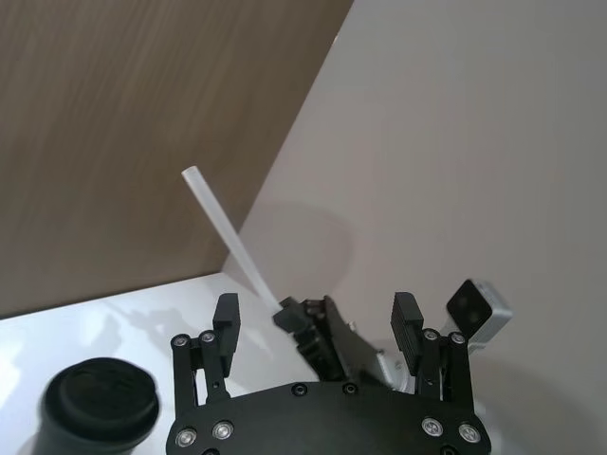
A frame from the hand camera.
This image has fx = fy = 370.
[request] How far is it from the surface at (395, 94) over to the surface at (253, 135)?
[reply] roughly 28.9 centimetres
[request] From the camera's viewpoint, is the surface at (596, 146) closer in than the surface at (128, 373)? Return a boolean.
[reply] false
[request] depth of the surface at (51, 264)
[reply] roughly 47.2 centimetres
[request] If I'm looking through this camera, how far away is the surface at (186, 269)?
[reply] roughly 77.5 centimetres
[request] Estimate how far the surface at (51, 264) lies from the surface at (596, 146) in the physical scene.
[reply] roughly 82.8 centimetres
